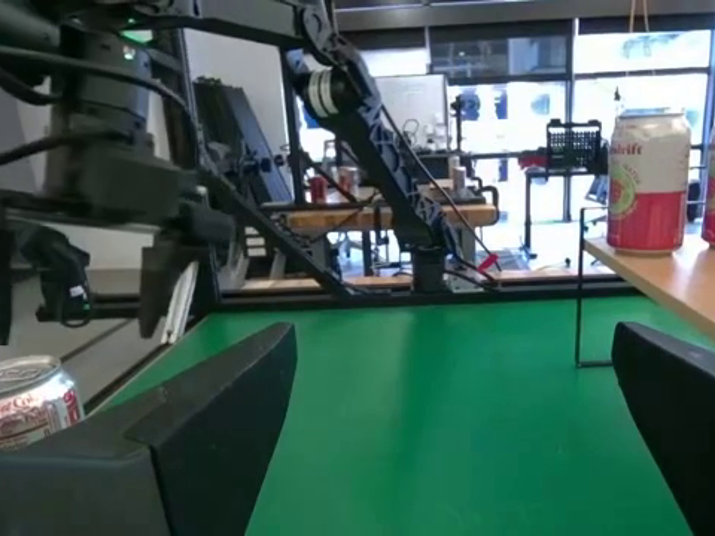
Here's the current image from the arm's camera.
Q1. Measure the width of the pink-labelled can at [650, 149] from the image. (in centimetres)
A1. approx. 6.5 centimetres

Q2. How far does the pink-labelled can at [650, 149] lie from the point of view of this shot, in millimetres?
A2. approx. 412 millimetres

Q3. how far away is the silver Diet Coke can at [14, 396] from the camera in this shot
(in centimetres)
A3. approx. 30.3 centimetres

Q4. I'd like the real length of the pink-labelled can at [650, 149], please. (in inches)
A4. approx. 4.7 inches

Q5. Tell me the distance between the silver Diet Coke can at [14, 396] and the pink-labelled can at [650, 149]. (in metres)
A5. approx. 0.500 metres

